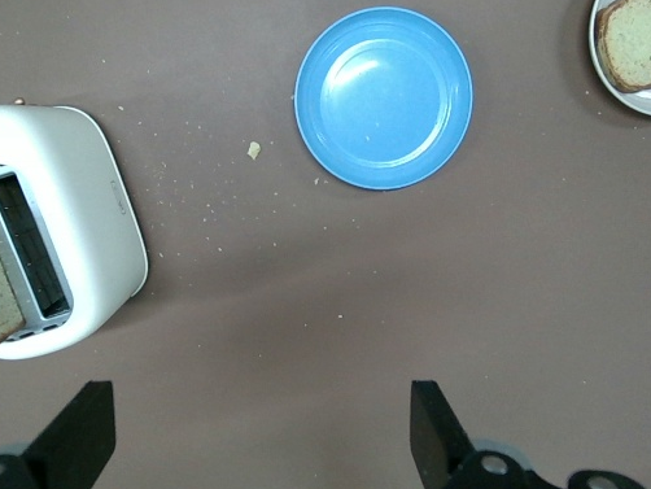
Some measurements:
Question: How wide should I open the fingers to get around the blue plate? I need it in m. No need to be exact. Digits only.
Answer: 0.20

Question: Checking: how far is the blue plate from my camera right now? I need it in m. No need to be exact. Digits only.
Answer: 0.57

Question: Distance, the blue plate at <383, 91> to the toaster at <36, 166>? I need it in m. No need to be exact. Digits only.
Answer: 0.36

